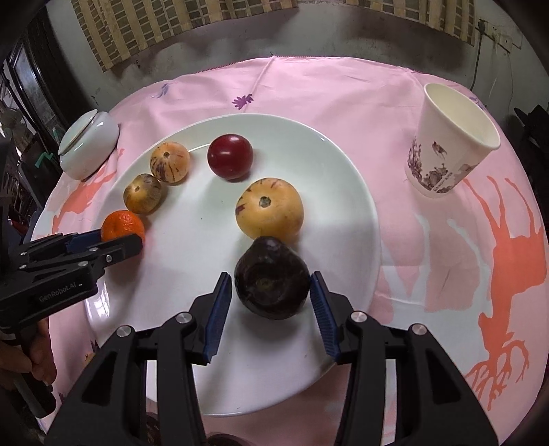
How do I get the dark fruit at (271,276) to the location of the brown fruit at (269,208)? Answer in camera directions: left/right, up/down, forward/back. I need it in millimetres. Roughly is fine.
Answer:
1 mm to the left, 38 mm up, 21 mm forward
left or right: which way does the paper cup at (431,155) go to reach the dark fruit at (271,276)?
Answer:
left
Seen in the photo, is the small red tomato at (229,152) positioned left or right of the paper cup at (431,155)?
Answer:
left
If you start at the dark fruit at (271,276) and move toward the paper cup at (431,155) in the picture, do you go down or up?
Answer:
up
